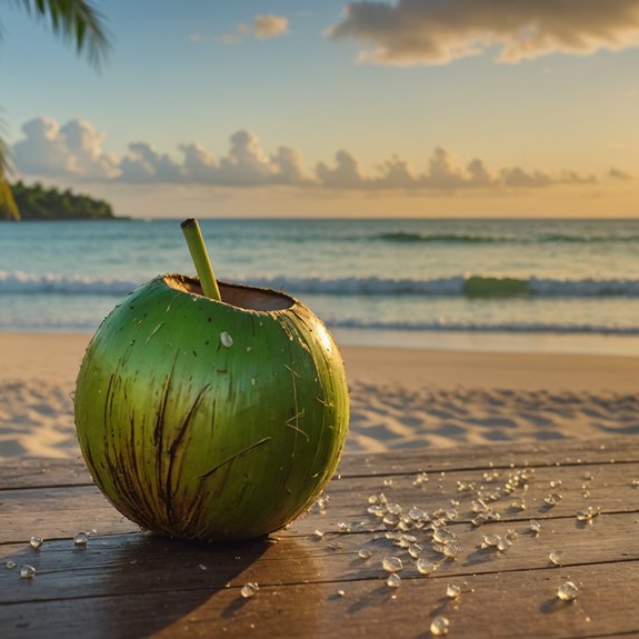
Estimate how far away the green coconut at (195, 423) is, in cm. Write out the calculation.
Opposite edges: (73, 406), (350, 406)
Real size ≈ 15.0 cm
Size in pixels = 350 - 73 = 277 px
Focal length ≈ 990 px
Distance = focal length × real size / size in pixels = 990 × 15.0 / 277 = 53.6 cm
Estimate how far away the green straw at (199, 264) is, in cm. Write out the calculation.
Opposite edges: (187, 218), (214, 300)
Real size ≈ 4.9 cm
Size in pixels = √((214 - 187)² + (300 - 218)²) = 86 px
Distance = focal length × real size / size in pixels = 990 × 4.9 / 86 = 56.4 cm
